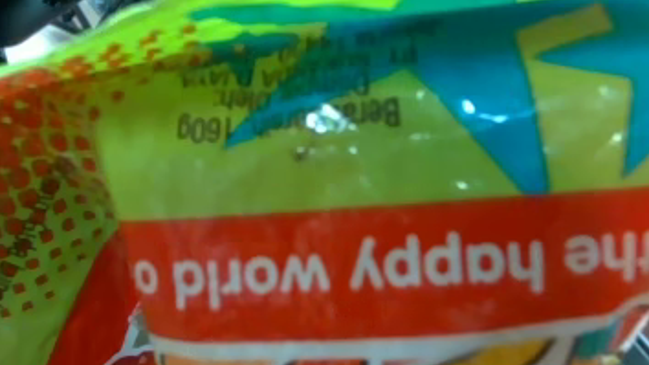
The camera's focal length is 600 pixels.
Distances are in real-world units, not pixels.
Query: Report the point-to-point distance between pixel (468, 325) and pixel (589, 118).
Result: 0.024 meters
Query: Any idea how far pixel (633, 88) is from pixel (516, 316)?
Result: 0.025 meters
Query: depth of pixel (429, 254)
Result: 0.060 meters
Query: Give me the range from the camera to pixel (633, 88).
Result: 0.057 meters
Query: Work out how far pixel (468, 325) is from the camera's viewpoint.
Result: 0.060 meters
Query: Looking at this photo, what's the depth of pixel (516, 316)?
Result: 0.060 meters
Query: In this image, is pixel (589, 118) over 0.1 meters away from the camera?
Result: No
